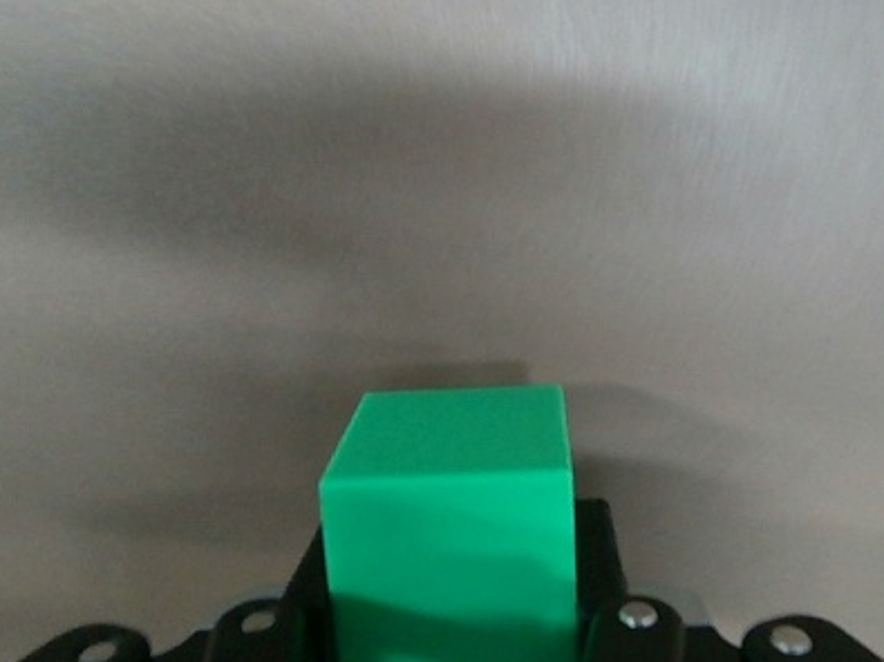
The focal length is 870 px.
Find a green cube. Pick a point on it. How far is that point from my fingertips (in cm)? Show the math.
Where the fingertips would meet: pixel (469, 544), depth ≈ 16.4 cm
Green cube: pixel (448, 493), depth ≈ 11.7 cm
Forward = object depth − fingertip depth = 11.7 − 16.4 = -4.7 cm
Right of the fingertips ≈ 0.0 cm
Down from the fingertips ≈ -2.4 cm
Total distance = √(forward² + right² + down²) = √((-4.7)² + 0.0² + (-2.4)²) = 5.3 cm
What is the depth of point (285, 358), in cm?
15.8
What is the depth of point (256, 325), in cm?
15.7
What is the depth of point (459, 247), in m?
0.15
